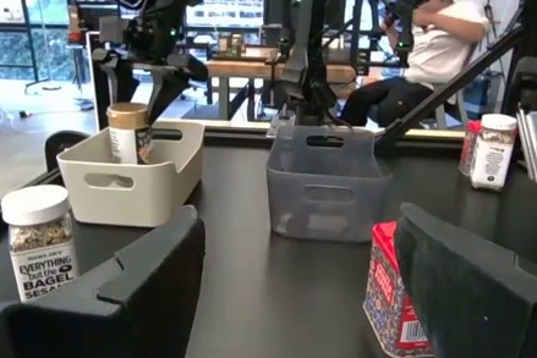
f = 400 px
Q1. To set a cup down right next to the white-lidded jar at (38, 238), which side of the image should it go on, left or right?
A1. Left.

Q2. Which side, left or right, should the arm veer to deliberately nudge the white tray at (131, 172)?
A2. Left.

